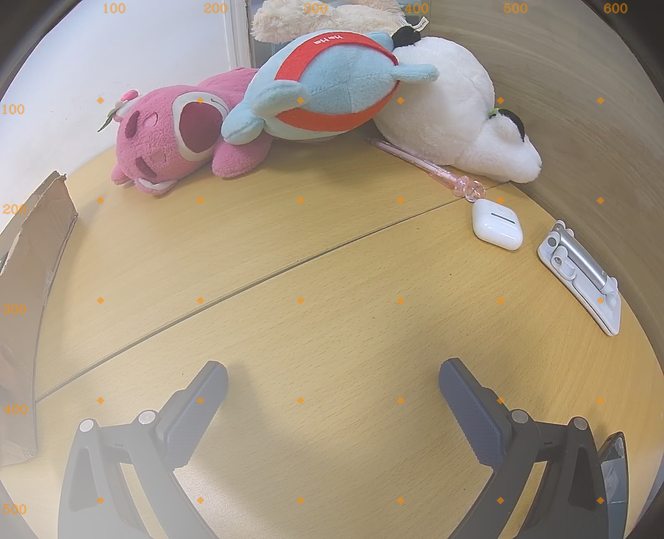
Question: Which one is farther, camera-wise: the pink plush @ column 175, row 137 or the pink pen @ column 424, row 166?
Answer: the pink pen

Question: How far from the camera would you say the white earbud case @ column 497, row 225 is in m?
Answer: 0.162 m

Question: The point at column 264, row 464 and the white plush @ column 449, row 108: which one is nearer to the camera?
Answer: the point at column 264, row 464

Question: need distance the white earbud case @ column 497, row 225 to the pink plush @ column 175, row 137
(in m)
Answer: 0.293 m

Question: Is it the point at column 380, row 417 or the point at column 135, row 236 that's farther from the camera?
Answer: the point at column 135, row 236

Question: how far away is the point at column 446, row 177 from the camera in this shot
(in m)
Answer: 0.214 m

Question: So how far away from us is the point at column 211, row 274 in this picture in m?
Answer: 0.156 m

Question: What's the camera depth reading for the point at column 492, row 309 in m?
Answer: 0.138 m

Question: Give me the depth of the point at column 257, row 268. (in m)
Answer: 0.157 m

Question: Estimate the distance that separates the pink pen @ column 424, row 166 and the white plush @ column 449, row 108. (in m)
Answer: 0.070 m

